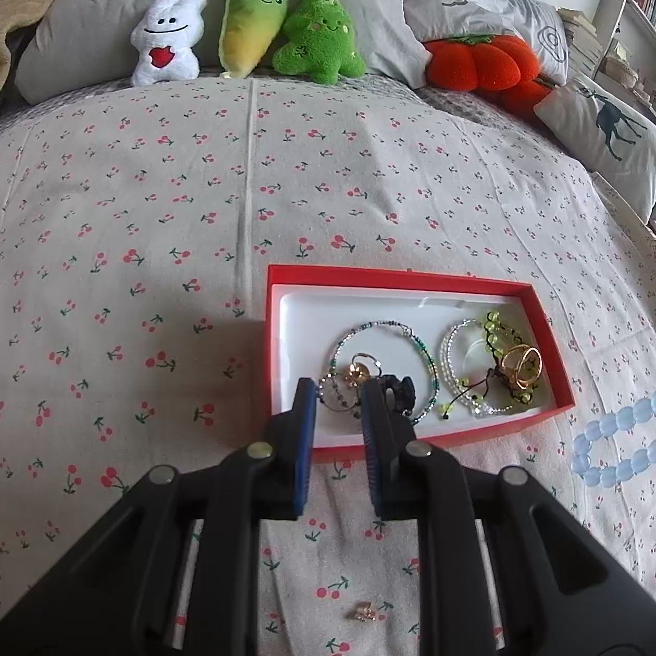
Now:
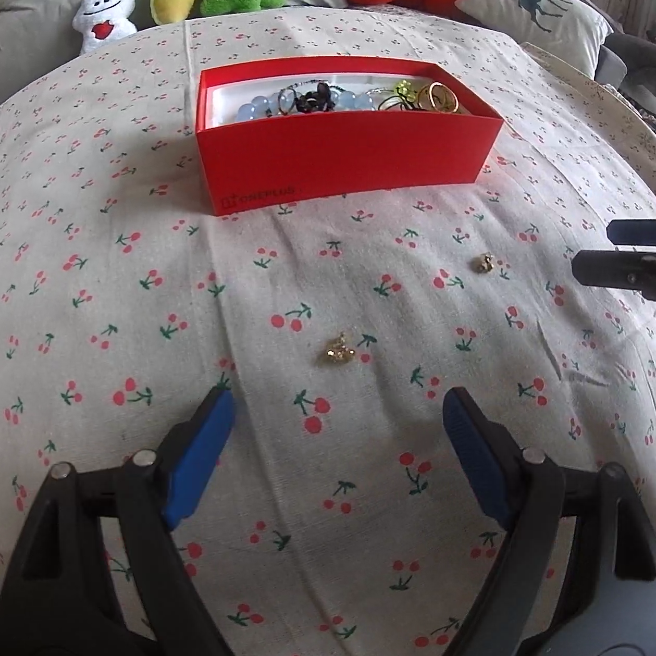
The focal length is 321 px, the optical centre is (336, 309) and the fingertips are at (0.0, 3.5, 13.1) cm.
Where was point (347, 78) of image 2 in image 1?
[436, 301]
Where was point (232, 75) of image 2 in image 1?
[302, 274]
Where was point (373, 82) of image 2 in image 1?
[461, 306]
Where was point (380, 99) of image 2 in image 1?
[465, 340]
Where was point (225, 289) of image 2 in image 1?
[279, 566]
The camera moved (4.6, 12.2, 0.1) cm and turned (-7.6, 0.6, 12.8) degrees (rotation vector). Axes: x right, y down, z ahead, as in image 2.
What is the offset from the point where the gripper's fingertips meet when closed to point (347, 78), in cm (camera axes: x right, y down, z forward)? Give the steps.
Same point in image 1: (436, 301)
Lens distortion: too large to triangulate
Estimated depth ≈ 18.5 cm
Right of the camera ≈ 0.8 cm
Down from the camera ≈ -16.3 cm
From the fingertips = (right, down, depth) - fingertips = (0.8, -16.3, 18.5) - (0.0, 3.5, 13.1) = (0.8, -19.8, 5.4) cm
Between the fingers? no
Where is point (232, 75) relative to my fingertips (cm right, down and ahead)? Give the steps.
Same point in image 1: (302, 274)
Lens distortion: too large to triangulate
Estimated depth ≈ 16.4 cm
Right of the camera ≈ -6.9 cm
Down from the camera ≈ -15.6 cm
From the fingertips = (right, down, depth) - fingertips = (-6.9, -15.6, 16.4) - (0.0, 3.5, 13.1) = (-6.9, -19.1, 3.3) cm
Between the fingers? no
